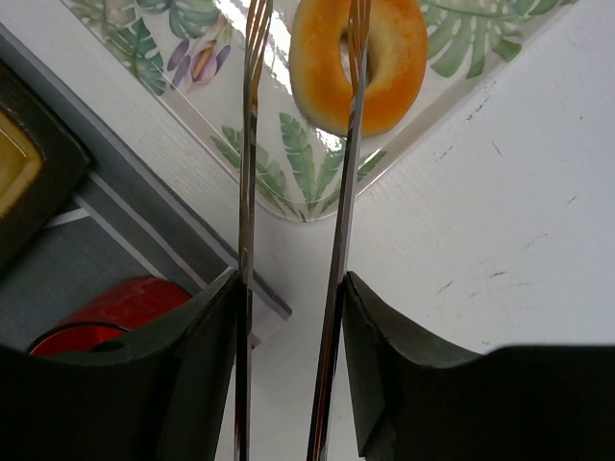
The doughnut lies roughly five inches from the fingertips.
The axial distance from the jaws to the plate seen at (180,45) is six inches.
The side of the gripper that the plate seen at (180,45) is on is the left.
In the photo, the red cup is found to the left of the gripper.
